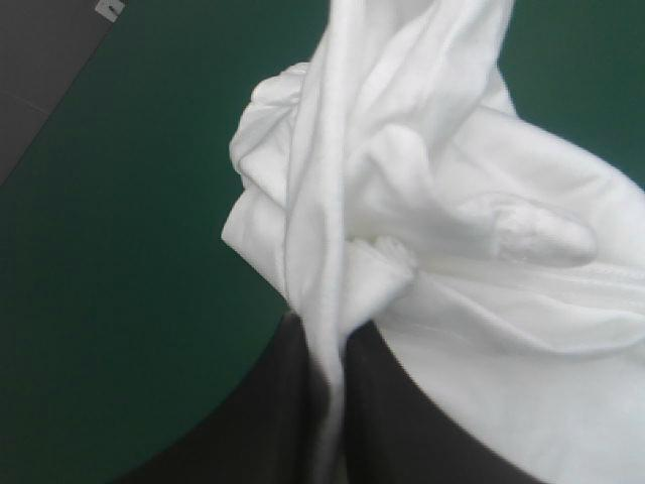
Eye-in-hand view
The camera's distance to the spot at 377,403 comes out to 0.080 m.
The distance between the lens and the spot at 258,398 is 0.081 m.
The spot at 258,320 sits 0.336 m from the camera.
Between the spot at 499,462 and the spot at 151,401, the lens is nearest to the spot at 499,462.
